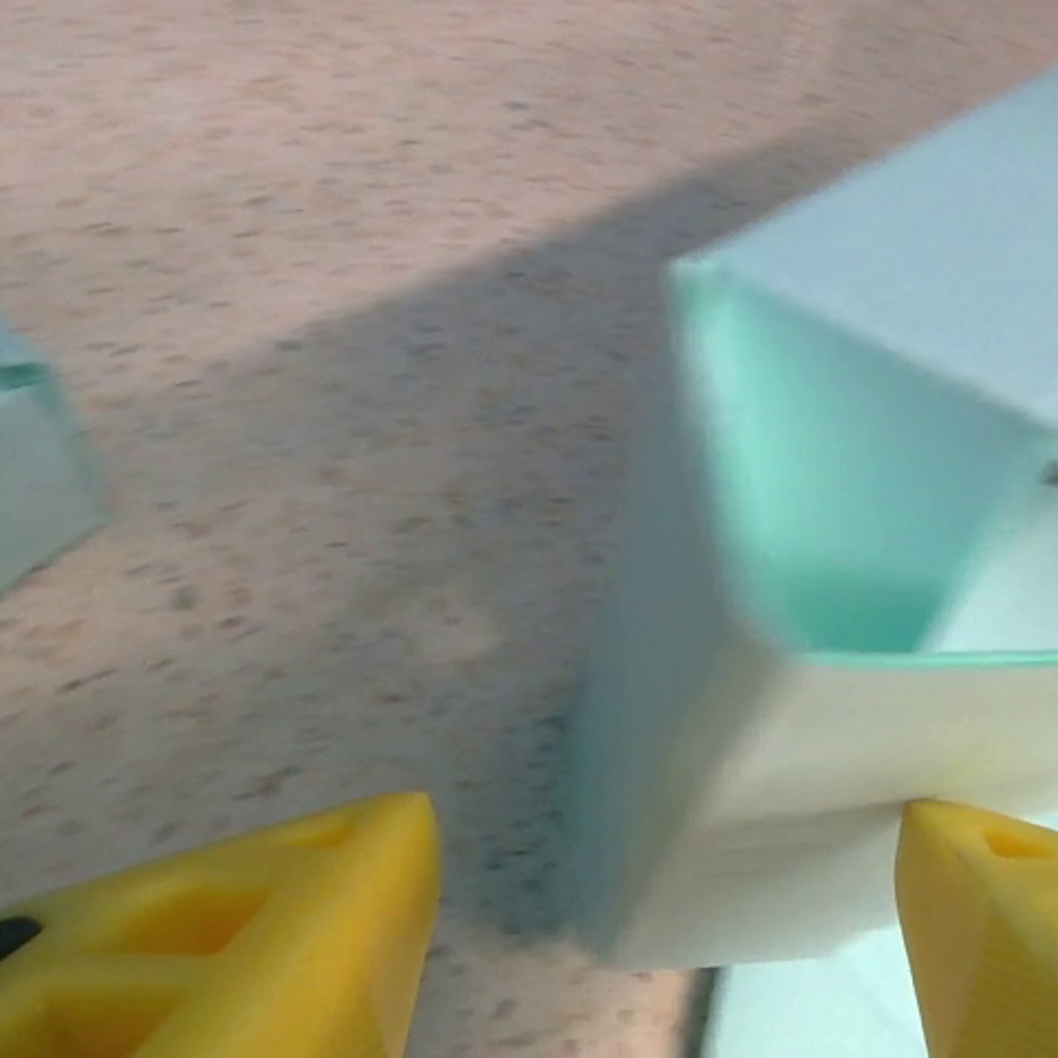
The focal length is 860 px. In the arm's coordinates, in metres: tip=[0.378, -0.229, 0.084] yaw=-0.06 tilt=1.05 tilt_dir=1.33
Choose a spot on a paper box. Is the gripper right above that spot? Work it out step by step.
Paper box: pixel (27, 490)
Where the gripper would land: (668, 843)
Offset right in the picture: about -0.096 m
Offset up in the picture: about 0.058 m
Picture right, in the arm's axes = (cos(yaw), sin(yaw)) = (cos(-0.06), sin(-0.06)) = (0.998, -0.060)
Picture up, in the arm's axes = (-sin(yaw), cos(yaw)) = (0.060, 0.998)
Move = offset right * picture right + offset up * picture up = -0.096 * (0.998, -0.060) + 0.058 * (0.060, 0.998) = (-0.092, 0.064) m
Target = tip + move = (0.378, -0.229) + (-0.092, 0.064) = (0.286, -0.165) m
Length of the move = sqrt((-0.092)^2 + 0.064^2) = 0.112 m
Lined up (within 0.02 m)? 0.112 >= 0.02, so no
